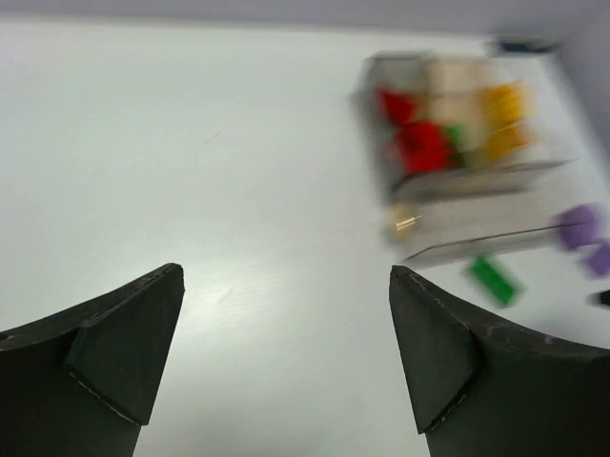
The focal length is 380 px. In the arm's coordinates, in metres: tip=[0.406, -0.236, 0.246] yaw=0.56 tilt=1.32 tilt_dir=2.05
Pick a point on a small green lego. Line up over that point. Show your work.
Small green lego: pixel (483, 270)
Where the gripper would land: (222, 346)
Gap right in the image ~ 0.296 m
Gap up in the image ~ 0.096 m
Image right, in the arm's axes = (cos(yaw), sin(yaw)) = (cos(0.56), sin(0.56)) = (0.847, 0.531)
Image up, in the arm's axes = (-sin(yaw), cos(yaw)) = (-0.531, 0.847)
Move = gap right * image right + gap up * image up = 0.296 * (0.847, 0.531) + 0.096 * (-0.531, 0.847) = (0.200, 0.238) m
New position = tip + move = (0.406, -0.236) + (0.200, 0.238) = (0.606, 0.002) m
Distance to move = sqrt(0.200**2 + 0.238**2) = 0.311 m
Lined up to begin with (within 0.02 m)? 0.311 >= 0.02, so no
